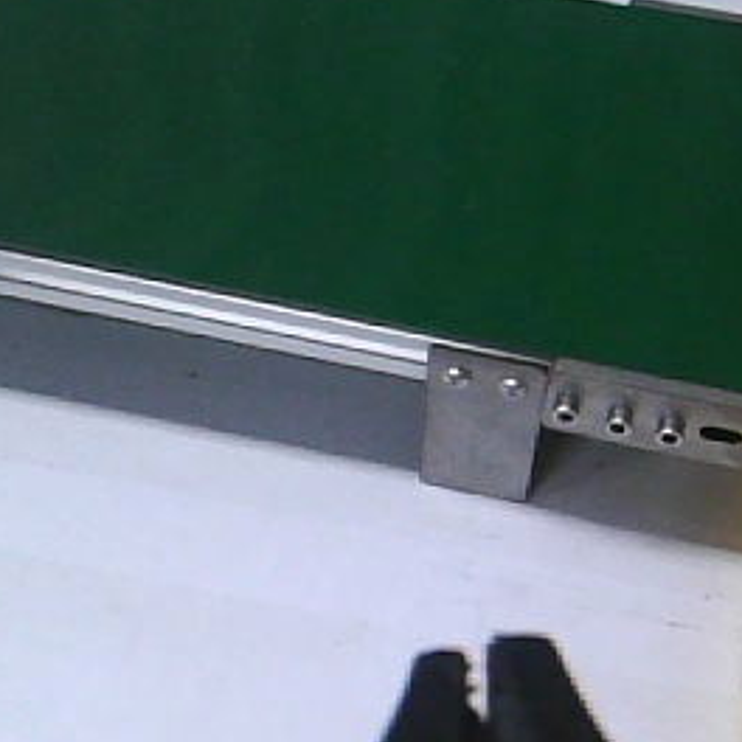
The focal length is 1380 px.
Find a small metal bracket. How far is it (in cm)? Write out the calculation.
Location: (484, 400)
Edge pixels: (424, 414), (538, 433)
Span in pixels = √((538 − 424)² + (433 − 414)²) = 116 px
Actual span ≈ 3.3 cm
Distance = focal length × actual span / span in pixels = 1380 × 3.3 / 116 = 39.3 cm
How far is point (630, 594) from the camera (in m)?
0.411
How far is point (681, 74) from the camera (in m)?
0.439
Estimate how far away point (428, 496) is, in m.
0.427
